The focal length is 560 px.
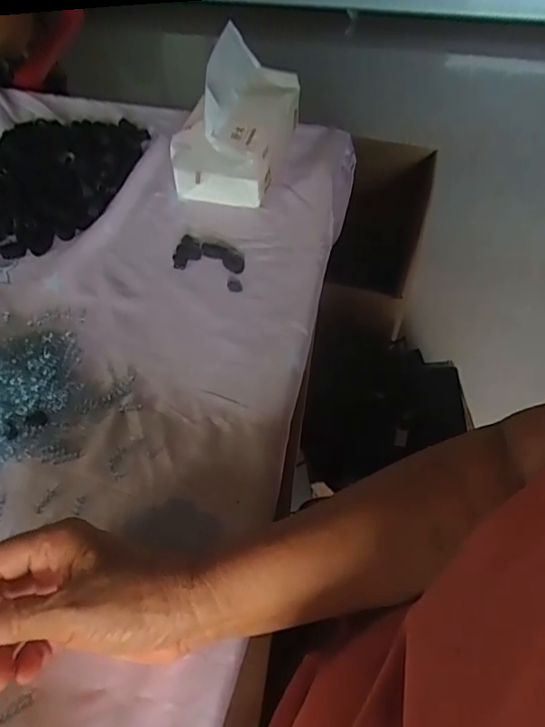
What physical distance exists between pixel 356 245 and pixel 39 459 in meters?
0.793

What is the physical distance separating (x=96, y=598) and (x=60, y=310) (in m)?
0.283

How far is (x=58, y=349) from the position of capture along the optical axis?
1.513 ft

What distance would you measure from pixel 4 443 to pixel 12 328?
110 millimetres

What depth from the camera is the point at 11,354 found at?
444 mm

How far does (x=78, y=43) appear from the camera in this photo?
0.838 metres

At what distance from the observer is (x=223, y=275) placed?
505 mm

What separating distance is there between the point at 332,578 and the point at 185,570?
82 mm

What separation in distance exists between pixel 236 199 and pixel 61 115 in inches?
10.66

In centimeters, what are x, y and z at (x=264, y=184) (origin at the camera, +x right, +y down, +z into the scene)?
(-0.8, -17.8, 55.9)

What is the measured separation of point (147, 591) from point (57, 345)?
0.807 ft

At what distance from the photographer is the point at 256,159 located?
52.0cm

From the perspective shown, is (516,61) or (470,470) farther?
(516,61)

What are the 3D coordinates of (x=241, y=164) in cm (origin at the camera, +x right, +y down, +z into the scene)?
(-2.9, -18.6, 52.7)

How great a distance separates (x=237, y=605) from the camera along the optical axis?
303 mm

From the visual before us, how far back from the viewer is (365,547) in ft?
1.029

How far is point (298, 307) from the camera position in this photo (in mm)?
488

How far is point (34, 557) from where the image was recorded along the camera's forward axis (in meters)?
0.305

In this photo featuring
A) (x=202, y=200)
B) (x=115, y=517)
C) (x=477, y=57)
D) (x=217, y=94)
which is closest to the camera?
(x=115, y=517)

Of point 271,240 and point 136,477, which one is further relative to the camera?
point 271,240

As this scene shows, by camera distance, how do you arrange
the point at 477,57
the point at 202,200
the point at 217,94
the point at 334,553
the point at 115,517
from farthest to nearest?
the point at 477,57 > the point at 202,200 > the point at 217,94 > the point at 115,517 > the point at 334,553

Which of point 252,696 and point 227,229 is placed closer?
point 252,696

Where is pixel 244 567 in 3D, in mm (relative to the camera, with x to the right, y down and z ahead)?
(-15, 112, 307)
